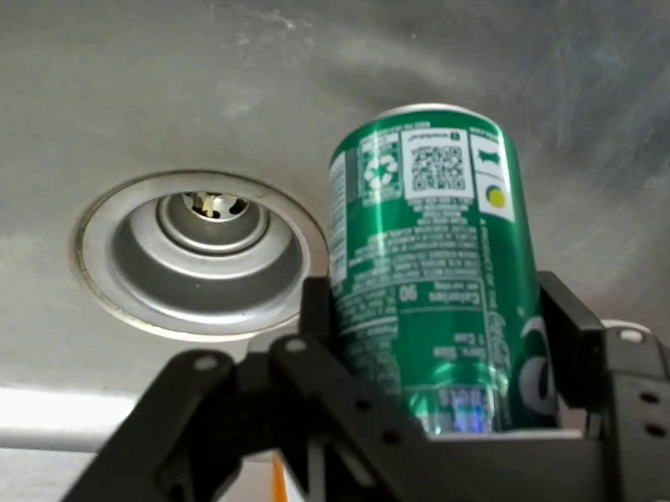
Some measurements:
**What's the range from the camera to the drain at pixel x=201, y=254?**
30.9 centimetres or so.

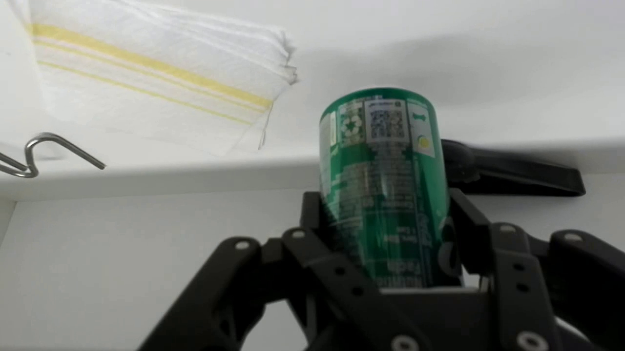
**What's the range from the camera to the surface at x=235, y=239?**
11.9 centimetres or so.

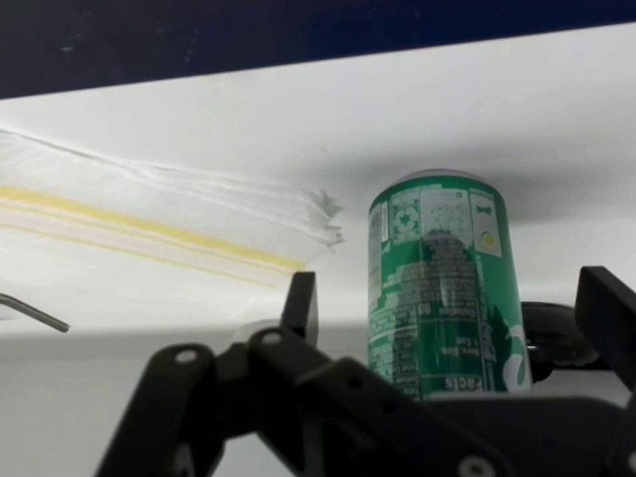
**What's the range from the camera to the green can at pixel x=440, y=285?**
16.3 centimetres or so.

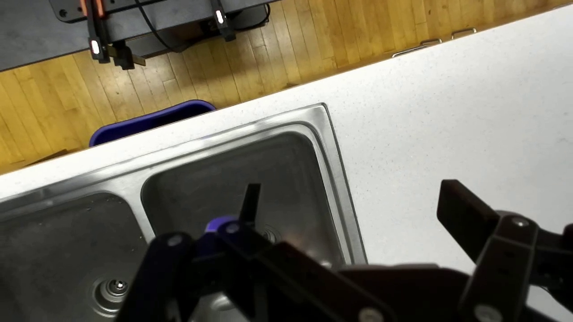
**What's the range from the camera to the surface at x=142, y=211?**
64.0 centimetres or so.

